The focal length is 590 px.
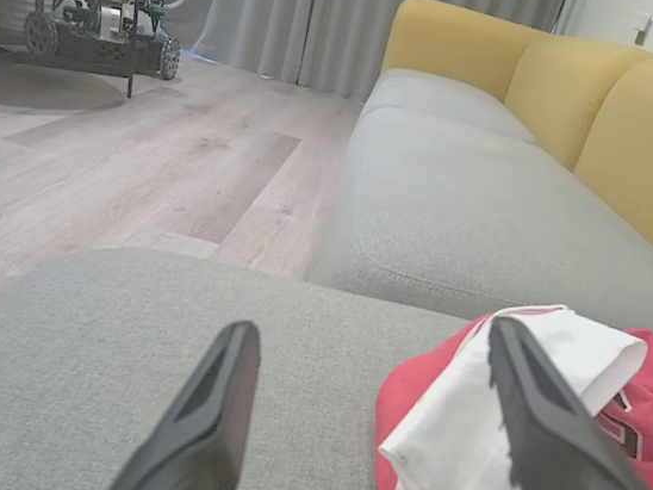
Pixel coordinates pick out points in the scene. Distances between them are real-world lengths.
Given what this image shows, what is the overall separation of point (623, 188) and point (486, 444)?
1.11 meters

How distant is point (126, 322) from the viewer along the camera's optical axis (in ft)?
1.33

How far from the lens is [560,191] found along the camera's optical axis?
1053 millimetres

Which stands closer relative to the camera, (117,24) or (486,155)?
(486,155)

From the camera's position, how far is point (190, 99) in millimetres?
2413

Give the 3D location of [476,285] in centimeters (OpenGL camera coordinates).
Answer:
(16.9, -4.6, -65.4)

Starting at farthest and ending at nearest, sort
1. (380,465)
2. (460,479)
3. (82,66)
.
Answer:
(82,66)
(380,465)
(460,479)

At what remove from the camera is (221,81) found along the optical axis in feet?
9.28

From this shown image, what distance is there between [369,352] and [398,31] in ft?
7.62

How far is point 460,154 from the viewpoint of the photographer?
44.04 inches

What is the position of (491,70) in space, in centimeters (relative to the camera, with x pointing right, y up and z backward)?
(68.7, 73.1, -240.0)

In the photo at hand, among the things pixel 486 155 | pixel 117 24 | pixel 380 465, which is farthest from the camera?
pixel 117 24

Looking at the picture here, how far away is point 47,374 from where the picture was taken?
1.132 ft

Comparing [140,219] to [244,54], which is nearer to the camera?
[140,219]

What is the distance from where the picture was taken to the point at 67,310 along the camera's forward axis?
1.332ft

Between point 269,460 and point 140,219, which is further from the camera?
point 140,219

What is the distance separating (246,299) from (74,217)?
3.135ft

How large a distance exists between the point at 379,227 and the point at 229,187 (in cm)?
96.1

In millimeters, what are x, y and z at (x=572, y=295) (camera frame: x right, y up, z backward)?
(287, -59, -665)

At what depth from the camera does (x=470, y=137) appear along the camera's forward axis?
4.178 feet

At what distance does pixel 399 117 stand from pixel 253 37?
2.16 metres

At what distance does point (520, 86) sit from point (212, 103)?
1.24 m

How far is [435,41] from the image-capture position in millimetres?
2438
